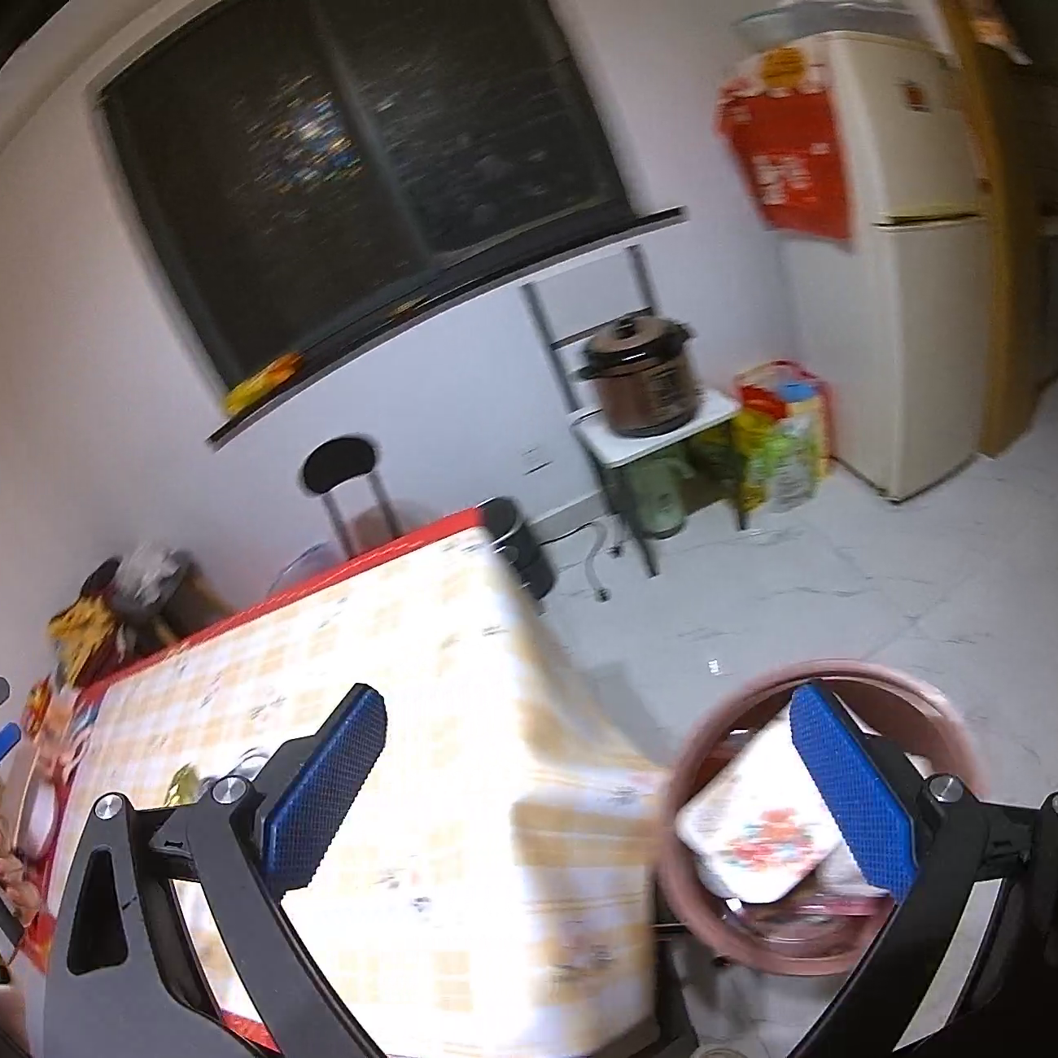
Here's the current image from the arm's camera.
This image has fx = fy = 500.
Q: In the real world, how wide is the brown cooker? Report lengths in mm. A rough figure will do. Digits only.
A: 254
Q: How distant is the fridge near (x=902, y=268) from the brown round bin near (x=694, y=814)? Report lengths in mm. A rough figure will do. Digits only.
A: 1214
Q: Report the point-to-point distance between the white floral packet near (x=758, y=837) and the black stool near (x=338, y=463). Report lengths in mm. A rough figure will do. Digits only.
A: 1153
